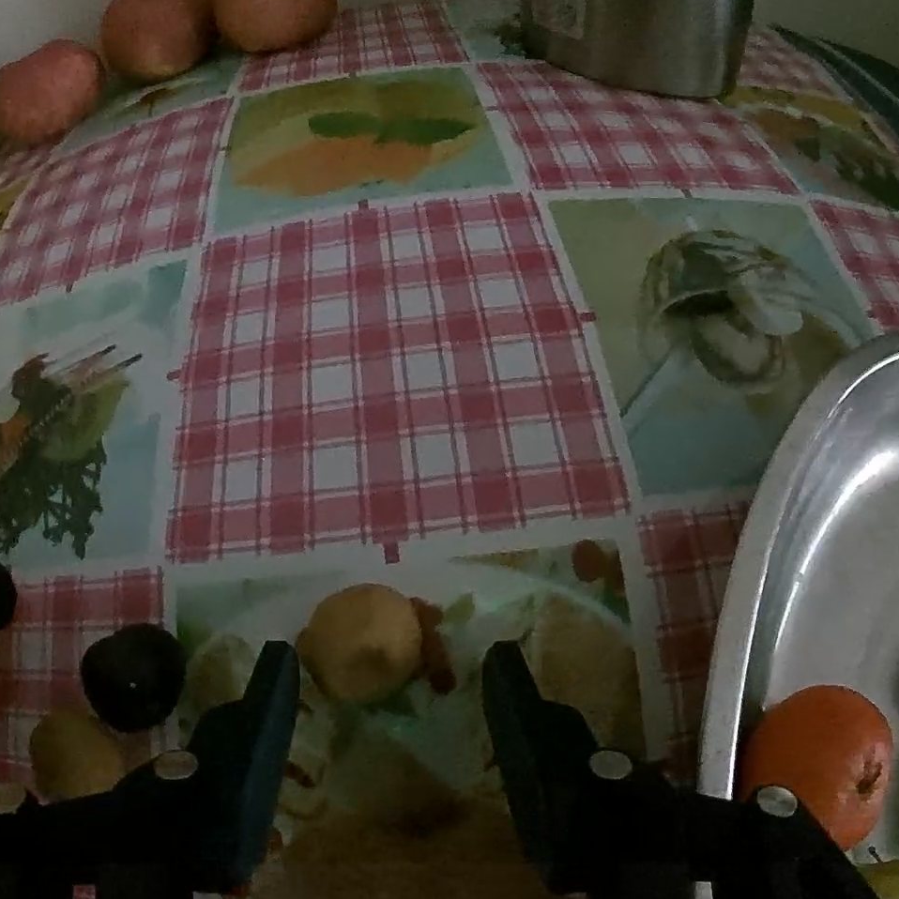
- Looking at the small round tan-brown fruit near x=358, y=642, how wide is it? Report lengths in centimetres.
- About 2.6 centimetres.
